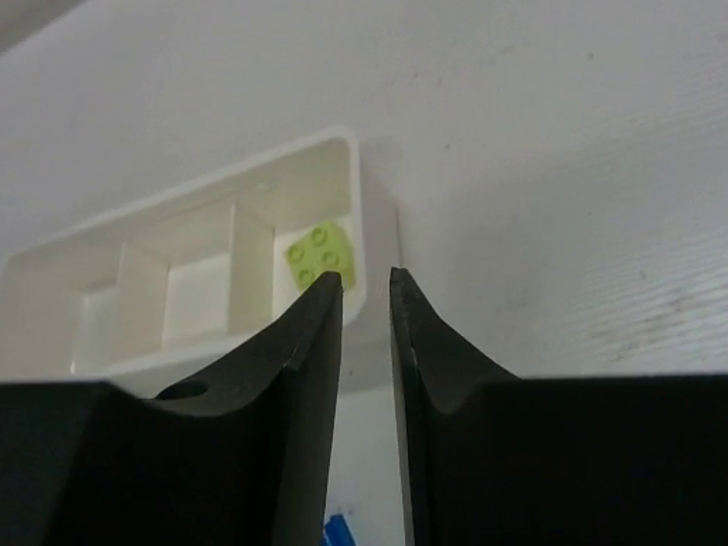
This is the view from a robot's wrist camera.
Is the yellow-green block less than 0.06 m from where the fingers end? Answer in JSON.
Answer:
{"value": false}
